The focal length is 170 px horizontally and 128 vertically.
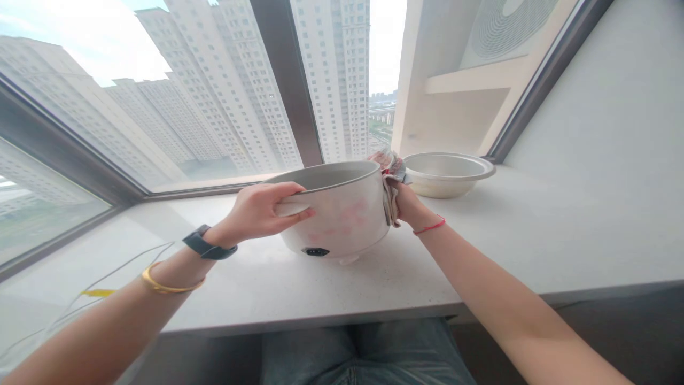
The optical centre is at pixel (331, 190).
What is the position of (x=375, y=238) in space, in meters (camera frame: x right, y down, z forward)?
(0.074, 0.107, 0.276)

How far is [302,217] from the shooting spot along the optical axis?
0.210 metres

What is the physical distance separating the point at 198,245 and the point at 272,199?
100mm

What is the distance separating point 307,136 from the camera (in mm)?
516

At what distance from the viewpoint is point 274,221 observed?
0.630ft

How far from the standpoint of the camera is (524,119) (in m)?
0.525

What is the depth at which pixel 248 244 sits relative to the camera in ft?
1.380

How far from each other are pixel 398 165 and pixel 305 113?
347mm

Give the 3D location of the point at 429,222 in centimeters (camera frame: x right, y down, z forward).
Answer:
(16.2, 7.1, 27.1)

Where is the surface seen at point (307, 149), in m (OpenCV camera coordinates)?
(-0.079, -0.178, 0.540)

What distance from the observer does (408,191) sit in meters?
0.290

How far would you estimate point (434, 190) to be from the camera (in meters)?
0.456

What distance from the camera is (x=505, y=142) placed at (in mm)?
591

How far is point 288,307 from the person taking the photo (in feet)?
0.916
